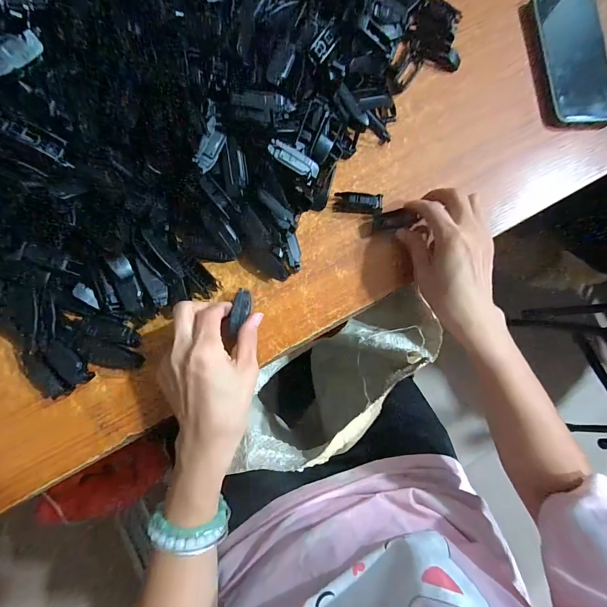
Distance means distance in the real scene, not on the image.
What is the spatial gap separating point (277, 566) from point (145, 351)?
25.6cm

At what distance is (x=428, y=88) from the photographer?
1.209 ft

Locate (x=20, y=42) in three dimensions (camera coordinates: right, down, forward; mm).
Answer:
(-198, -183, 246)

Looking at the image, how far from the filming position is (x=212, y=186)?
0.950ft

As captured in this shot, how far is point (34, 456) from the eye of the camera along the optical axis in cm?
29.1

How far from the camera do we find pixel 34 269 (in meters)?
0.287

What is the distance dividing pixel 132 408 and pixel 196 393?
3.70 inches

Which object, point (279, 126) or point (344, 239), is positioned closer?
point (279, 126)

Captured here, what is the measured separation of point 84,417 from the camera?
0.973 ft

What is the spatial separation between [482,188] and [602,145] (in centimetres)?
15.2

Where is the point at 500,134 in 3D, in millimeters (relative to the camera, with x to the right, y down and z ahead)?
(220, -188, 361)

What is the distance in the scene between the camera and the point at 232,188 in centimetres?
29.1

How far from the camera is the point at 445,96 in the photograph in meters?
0.368

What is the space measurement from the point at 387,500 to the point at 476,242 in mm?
285

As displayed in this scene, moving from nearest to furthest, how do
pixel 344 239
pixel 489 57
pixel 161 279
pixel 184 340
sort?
pixel 184 340
pixel 161 279
pixel 344 239
pixel 489 57

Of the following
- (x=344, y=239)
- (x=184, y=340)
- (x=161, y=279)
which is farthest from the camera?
(x=344, y=239)

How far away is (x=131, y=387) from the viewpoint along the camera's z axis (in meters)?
0.301

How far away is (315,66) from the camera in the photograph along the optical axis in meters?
0.321

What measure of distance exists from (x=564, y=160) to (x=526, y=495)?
359 millimetres

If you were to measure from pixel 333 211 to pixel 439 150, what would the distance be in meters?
0.135

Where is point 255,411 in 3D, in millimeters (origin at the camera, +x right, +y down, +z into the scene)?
(-60, 139, 424)

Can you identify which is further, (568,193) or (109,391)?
(568,193)
